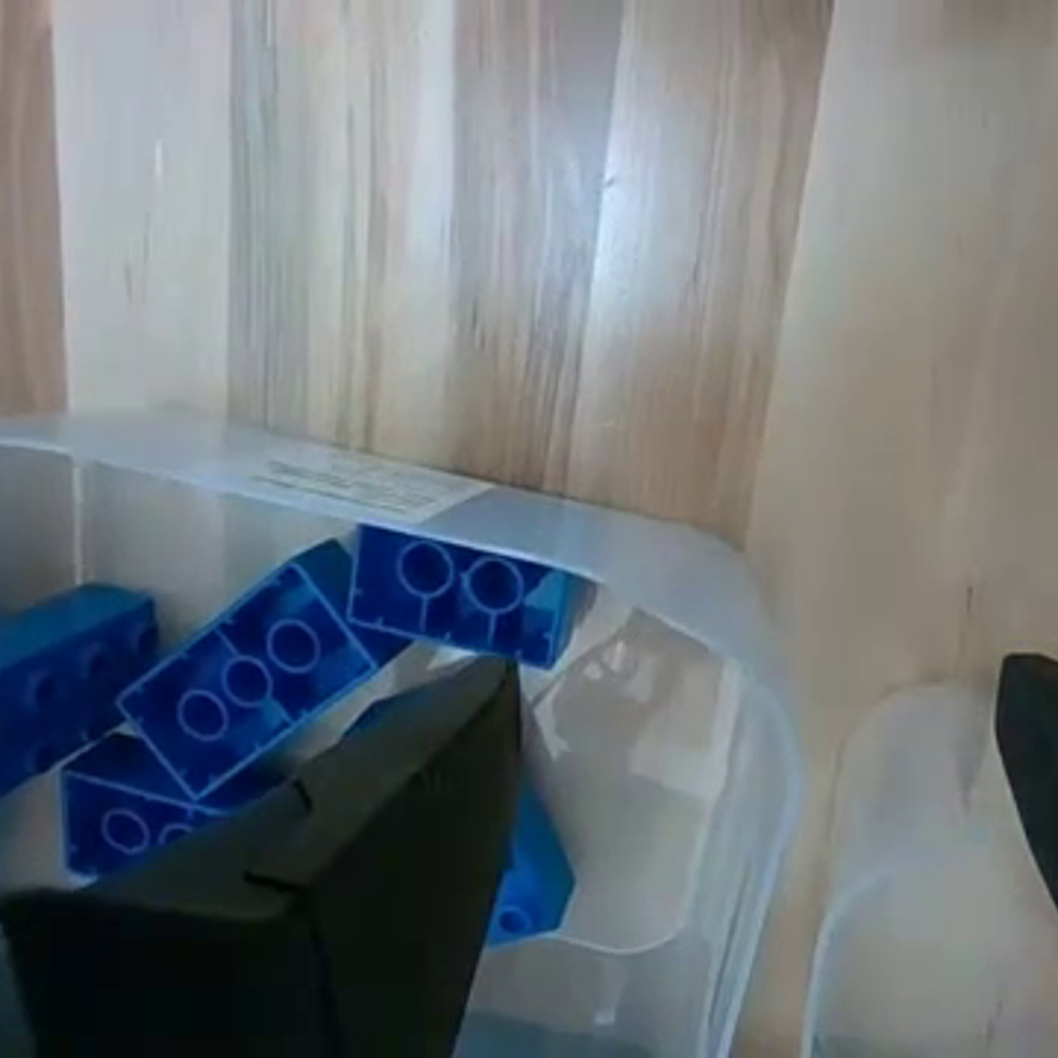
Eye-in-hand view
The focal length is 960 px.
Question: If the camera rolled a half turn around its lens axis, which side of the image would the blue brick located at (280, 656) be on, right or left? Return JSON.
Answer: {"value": "right"}

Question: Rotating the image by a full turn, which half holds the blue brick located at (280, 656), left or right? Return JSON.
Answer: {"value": "left"}

